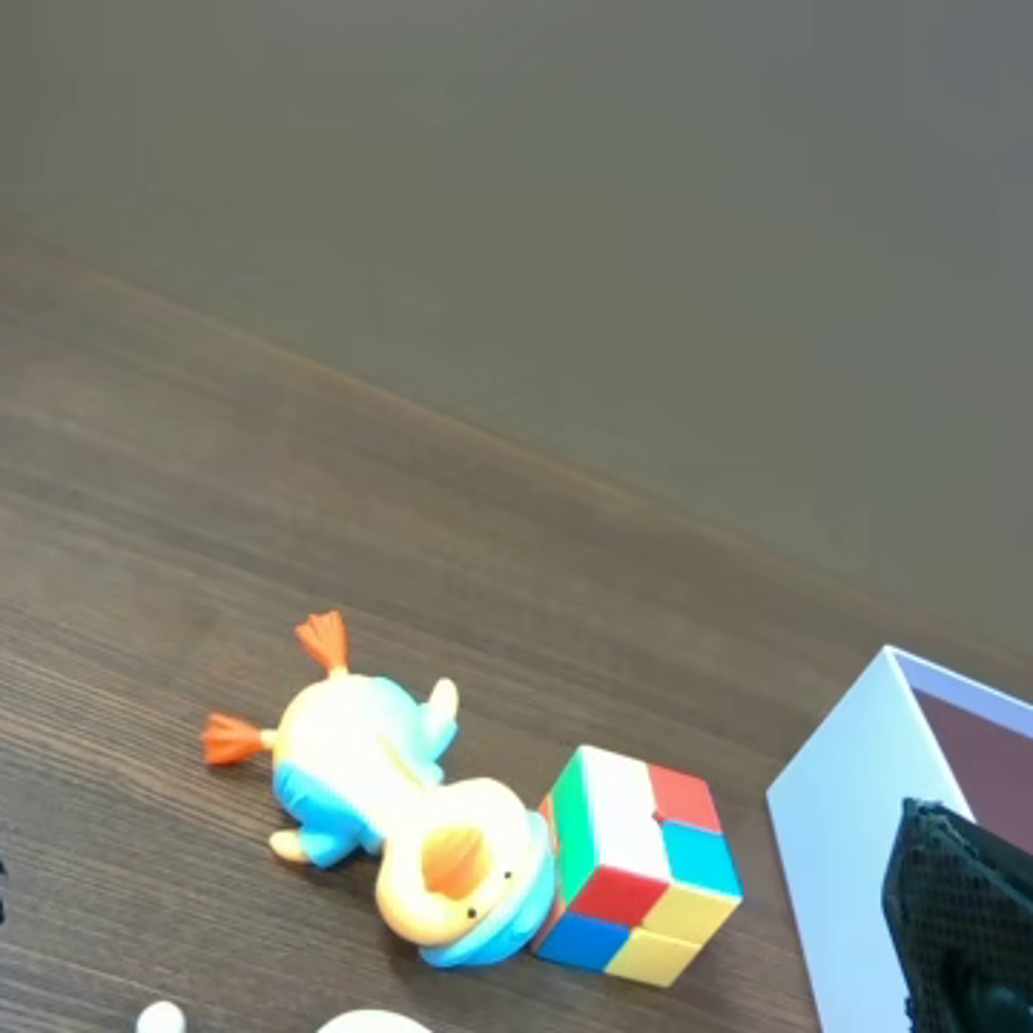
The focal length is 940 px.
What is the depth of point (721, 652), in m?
0.506
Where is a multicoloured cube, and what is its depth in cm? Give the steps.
Location: (652, 893)
Endpoints: (613, 975), (661, 768)
Apparent size = √((661 - 613)² + (975 - 768)²) = 212 px
Actual size ≈ 6.8 cm
Distance = focal length · actual size / apparent size = 940 · 6.8 / 212 = 30.2 cm
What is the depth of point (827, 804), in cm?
36.2
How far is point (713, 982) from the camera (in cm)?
31.9
